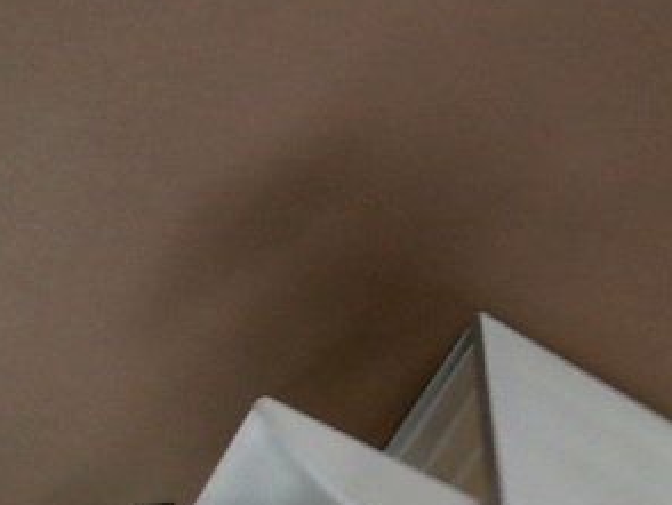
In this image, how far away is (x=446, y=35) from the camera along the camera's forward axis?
1.874ft

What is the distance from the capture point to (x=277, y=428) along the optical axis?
1.367 feet

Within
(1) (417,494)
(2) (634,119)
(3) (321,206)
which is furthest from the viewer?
(3) (321,206)

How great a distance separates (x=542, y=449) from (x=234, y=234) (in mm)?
268

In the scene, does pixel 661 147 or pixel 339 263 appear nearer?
pixel 661 147

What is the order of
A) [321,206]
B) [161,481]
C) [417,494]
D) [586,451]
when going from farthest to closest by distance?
1. [161,481]
2. [321,206]
3. [586,451]
4. [417,494]

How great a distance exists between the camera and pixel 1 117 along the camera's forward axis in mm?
626

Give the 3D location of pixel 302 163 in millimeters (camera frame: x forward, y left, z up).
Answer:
(613, 21, 61)

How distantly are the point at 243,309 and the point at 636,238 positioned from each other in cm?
28.5

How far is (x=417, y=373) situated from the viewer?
0.660 meters

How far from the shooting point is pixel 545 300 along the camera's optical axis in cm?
62.9

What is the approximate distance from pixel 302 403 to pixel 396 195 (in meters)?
0.176

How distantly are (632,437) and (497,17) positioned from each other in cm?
29.2

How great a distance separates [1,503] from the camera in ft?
2.407

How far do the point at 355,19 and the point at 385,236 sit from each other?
0.151 m

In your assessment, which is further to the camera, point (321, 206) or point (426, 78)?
point (321, 206)

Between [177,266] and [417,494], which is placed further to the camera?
[177,266]

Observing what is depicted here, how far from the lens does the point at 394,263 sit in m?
0.632

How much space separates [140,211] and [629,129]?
0.340m

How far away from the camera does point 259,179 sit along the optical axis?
0.621 metres

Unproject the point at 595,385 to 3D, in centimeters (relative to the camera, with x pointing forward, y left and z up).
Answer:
(62.2, -18.6, -9.6)

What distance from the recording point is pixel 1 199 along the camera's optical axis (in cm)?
64.6

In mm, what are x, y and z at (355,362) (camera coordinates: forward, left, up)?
(662, -16, -80)
